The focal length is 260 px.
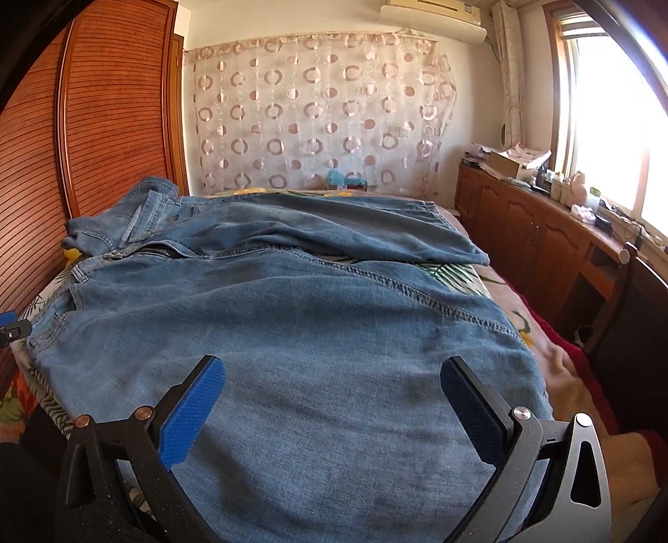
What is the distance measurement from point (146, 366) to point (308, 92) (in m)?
2.042

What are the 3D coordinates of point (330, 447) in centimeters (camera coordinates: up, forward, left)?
(-8.3, 12.0, 0.0)

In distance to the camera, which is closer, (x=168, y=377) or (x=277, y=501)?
(x=277, y=501)

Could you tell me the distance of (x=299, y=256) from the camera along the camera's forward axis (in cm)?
25.7

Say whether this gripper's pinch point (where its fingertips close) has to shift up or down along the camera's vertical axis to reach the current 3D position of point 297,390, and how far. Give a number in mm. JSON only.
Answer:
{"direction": "down", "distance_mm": 24}

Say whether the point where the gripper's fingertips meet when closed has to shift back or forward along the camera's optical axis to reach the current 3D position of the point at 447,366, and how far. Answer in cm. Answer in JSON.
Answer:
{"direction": "back", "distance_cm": 2.8}

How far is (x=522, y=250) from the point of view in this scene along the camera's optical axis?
1.188 m

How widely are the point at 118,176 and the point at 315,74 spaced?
5.007ft

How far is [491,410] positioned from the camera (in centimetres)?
6.9

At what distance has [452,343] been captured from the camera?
0.583ft

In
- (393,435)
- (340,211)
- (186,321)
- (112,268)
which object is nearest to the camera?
(393,435)

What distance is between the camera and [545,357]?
1.209 feet

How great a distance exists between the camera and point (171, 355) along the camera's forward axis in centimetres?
16.2

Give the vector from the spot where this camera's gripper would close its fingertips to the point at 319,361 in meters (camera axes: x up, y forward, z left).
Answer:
(-0.012, 0.038, 0.008)

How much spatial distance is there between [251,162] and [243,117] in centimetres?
37.2

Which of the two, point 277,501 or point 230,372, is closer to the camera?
point 277,501

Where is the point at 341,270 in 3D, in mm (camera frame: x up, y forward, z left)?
(14, 240, -10)

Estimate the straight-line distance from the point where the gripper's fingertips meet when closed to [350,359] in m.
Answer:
0.044

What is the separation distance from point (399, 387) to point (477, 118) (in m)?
2.301

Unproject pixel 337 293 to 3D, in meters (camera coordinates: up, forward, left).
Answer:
(-0.005, 0.204, -0.005)

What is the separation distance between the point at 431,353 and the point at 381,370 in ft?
0.134

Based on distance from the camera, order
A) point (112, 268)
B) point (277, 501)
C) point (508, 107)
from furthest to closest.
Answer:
point (508, 107), point (112, 268), point (277, 501)

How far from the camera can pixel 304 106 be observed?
1627 millimetres

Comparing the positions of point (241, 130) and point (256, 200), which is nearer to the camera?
point (256, 200)

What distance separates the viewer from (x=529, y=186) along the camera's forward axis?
1156 mm

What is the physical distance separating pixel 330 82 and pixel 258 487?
6.972 ft

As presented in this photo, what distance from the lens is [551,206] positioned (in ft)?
3.058
